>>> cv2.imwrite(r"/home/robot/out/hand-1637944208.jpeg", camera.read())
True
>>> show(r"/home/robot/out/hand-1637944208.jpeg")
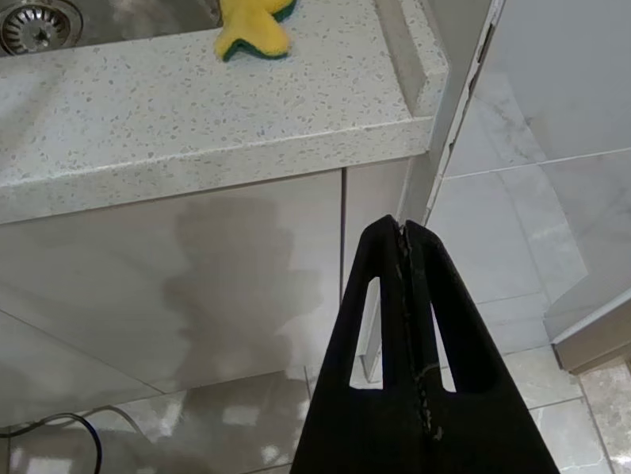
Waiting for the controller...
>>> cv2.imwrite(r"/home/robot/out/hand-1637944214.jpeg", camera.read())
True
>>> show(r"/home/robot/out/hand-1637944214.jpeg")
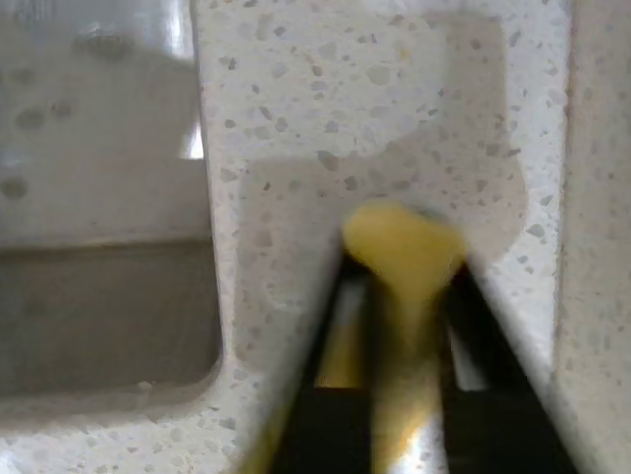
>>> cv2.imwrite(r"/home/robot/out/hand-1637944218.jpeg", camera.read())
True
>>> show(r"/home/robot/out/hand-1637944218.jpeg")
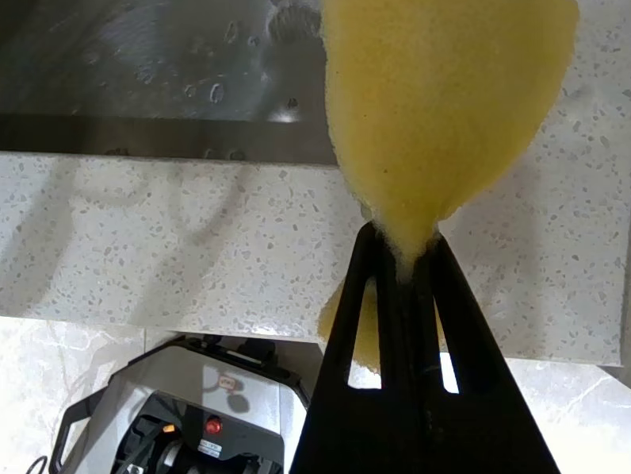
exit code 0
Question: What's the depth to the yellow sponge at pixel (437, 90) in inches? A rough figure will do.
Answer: 4 inches

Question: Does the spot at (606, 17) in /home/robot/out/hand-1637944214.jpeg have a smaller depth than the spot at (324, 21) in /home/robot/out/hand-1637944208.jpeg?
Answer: yes

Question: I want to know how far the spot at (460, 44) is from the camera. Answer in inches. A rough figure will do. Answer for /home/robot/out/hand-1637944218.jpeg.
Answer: 4 inches

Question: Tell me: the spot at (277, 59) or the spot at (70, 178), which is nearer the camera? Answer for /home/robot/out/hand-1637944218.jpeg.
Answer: the spot at (70, 178)

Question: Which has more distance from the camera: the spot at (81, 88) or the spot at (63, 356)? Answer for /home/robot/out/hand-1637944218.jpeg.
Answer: the spot at (63, 356)

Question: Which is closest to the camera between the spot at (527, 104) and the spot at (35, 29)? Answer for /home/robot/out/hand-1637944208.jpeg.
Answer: the spot at (527, 104)

